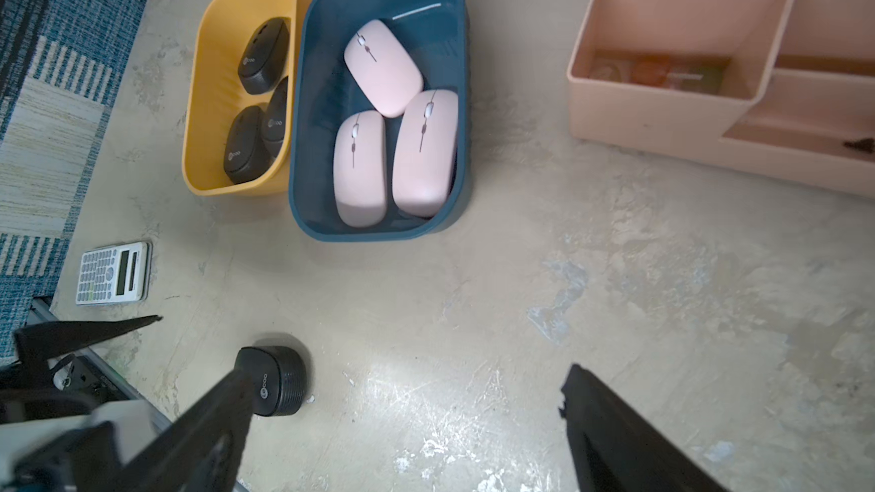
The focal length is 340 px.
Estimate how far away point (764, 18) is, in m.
0.18
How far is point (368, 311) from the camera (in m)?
0.33
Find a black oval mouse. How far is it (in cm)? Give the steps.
Pixel: (263, 57)
Endpoints: (251, 93), (278, 17)
Size in the image = √((278 - 251)² + (93 - 17)²) = 81 px
Actual size ≈ 9.7 cm
Distance from the camera = focal length × actual size / size in the image = 340 × 9.7 / 81 = 40.7 cm
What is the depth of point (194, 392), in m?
0.41
